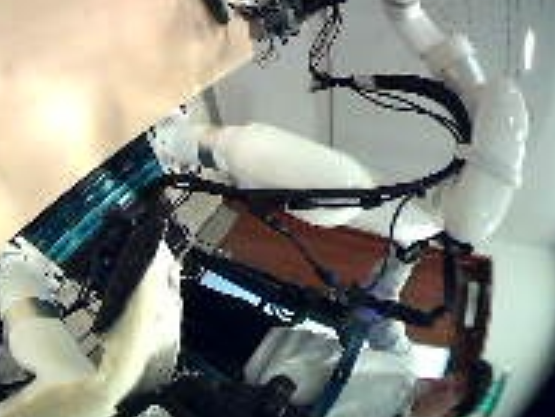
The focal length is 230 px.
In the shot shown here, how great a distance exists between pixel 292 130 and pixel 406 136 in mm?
643

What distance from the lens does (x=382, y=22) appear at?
72.3 cm

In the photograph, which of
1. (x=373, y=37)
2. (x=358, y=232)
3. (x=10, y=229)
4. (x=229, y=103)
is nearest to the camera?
(x=10, y=229)

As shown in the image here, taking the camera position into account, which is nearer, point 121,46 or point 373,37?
point 121,46

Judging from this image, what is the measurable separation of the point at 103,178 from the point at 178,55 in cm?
30.8

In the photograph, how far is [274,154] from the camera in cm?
33.6

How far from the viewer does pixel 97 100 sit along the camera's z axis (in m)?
0.26

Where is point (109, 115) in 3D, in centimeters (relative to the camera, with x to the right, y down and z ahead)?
(-27.6, -14.5, 28.5)

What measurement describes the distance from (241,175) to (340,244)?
1.39 m

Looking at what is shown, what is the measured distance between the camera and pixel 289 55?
987 mm

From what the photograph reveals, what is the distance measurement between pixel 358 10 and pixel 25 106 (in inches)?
44.32

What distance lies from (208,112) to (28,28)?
145.9 cm

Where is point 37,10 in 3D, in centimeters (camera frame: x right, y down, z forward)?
(-30.9, -25.1, 10.5)

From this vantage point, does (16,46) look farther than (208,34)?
No

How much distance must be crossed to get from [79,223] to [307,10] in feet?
2.10

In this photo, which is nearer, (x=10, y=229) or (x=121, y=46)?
(x=10, y=229)

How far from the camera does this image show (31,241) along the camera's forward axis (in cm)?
25.3

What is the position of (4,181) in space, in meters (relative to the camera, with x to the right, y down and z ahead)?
(-0.362, -0.005, 0.163)

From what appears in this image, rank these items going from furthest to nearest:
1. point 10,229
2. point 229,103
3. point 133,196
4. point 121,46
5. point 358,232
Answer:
point 358,232 > point 229,103 > point 133,196 > point 121,46 > point 10,229

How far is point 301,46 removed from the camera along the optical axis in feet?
3.05

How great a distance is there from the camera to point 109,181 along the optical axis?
37.3 centimetres

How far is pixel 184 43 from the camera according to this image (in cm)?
36.9

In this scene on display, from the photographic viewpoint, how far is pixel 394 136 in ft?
3.68
